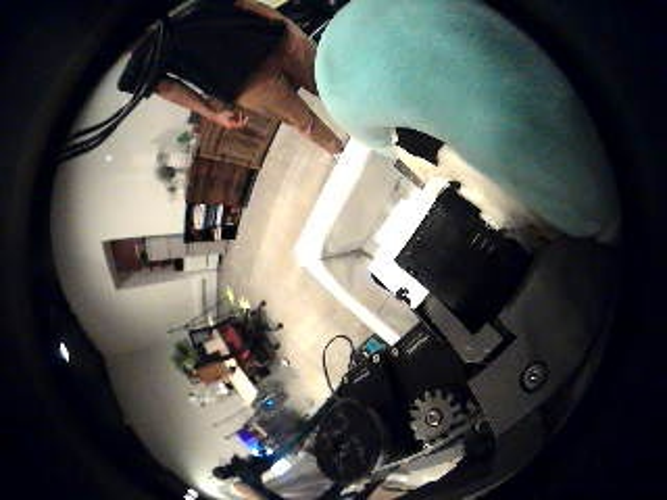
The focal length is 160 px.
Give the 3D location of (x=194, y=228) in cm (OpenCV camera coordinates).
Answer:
(-177.7, -23.7, 163.1)

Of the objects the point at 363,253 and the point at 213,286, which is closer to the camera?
the point at 363,253

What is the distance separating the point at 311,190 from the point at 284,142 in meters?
0.767

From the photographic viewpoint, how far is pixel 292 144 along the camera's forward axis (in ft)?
4.765

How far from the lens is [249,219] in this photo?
1.996 m

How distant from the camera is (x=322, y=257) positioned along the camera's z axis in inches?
9.33

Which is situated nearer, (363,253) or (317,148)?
(363,253)

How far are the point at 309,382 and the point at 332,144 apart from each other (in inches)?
103.43

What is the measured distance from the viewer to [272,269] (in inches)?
70.11

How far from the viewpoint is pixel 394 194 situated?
11.59 inches

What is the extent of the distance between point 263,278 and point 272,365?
1.594 meters

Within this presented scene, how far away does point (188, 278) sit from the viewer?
2.169 meters

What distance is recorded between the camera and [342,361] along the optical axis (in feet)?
4.545

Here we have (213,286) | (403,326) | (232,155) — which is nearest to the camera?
(403,326)

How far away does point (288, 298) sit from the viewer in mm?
1667

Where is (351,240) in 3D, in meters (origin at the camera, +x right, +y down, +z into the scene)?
(0.036, -0.010, 0.279)

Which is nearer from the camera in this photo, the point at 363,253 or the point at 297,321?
the point at 363,253

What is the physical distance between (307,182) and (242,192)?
1.051m

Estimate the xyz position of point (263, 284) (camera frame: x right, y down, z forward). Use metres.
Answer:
(-0.874, 0.495, 1.912)

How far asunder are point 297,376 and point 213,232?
7.842 ft

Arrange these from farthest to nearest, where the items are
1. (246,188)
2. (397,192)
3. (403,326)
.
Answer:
(246,188)
(397,192)
(403,326)

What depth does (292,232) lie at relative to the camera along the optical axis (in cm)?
153.2

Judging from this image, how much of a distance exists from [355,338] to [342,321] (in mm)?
191
